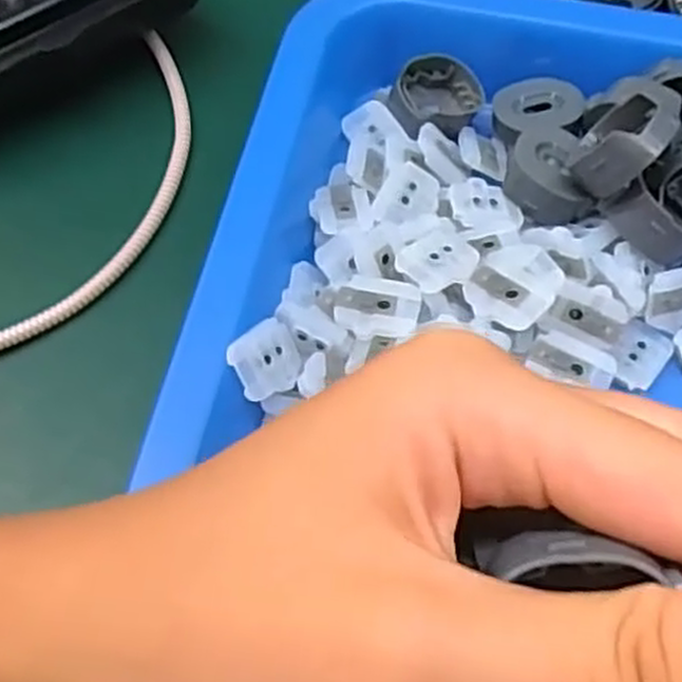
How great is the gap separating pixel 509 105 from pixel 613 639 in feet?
0.630

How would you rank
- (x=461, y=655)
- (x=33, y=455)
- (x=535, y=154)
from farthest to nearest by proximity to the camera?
(x=535, y=154)
(x=33, y=455)
(x=461, y=655)

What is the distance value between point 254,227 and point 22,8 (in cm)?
13.4

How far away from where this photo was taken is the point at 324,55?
0.251 m

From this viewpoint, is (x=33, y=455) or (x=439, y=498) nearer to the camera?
(x=439, y=498)

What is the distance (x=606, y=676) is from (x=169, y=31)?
0.251 meters

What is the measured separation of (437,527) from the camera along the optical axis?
120mm

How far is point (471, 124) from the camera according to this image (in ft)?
0.890

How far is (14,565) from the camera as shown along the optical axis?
0.131 meters

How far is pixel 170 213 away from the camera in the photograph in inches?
10.09

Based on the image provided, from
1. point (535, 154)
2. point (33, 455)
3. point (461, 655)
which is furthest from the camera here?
point (535, 154)

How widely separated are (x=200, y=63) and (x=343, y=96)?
0.057 metres

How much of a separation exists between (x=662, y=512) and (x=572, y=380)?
0.355 ft

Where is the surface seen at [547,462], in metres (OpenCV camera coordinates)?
(0.028, 0.017, 0.118)

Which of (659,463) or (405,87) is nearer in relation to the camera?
(659,463)

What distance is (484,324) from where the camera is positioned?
0.721 ft

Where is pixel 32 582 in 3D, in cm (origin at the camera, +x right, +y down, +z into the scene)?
(-4.7, 3.7, 12.9)

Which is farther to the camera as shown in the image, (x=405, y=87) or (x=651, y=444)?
(x=405, y=87)

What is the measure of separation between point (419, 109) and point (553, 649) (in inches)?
7.83

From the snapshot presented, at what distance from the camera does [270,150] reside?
233 millimetres

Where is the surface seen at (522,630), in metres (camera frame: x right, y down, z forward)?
(0.022, 0.035, 0.107)

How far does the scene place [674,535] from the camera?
0.115 meters

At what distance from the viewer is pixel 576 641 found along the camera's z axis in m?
0.106
